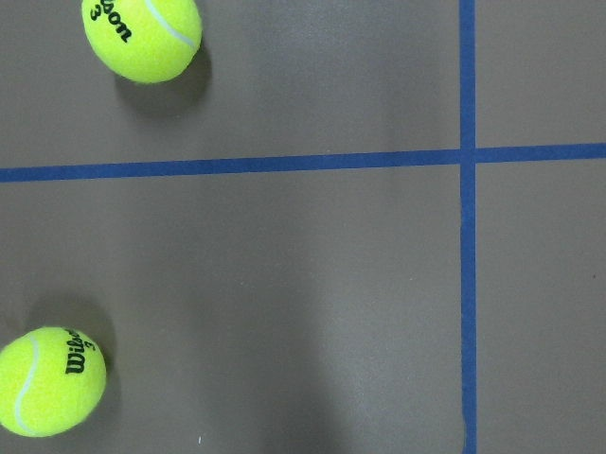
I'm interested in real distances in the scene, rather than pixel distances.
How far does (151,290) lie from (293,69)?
18.6 cm

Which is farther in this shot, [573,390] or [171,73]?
[573,390]

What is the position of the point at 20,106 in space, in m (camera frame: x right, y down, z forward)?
(-0.203, -0.086, 0.313)

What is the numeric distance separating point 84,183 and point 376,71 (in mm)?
220

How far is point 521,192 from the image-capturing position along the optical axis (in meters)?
0.295

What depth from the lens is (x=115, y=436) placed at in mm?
327

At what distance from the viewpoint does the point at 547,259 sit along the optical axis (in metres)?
0.297

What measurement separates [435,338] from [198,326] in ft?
0.553

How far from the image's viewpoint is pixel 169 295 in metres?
0.316

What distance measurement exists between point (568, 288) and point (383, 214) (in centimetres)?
13.6

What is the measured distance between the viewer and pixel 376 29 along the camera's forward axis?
0.962 feet

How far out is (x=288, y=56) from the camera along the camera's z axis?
298 millimetres

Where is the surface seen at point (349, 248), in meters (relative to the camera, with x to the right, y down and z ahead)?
(0.033, 0.016, 0.305)

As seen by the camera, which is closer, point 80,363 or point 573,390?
point 80,363

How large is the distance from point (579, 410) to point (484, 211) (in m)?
0.156

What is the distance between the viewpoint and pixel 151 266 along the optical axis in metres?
0.315

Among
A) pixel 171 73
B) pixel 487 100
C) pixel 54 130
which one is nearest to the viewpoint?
pixel 171 73

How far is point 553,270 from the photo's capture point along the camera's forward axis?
297mm

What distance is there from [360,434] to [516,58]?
282mm

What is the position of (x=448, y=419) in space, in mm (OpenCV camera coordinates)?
(103, 138, 310)

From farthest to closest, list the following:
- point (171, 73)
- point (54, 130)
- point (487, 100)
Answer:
point (54, 130), point (487, 100), point (171, 73)

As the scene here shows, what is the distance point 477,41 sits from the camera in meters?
0.289

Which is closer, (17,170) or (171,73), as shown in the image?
(171,73)
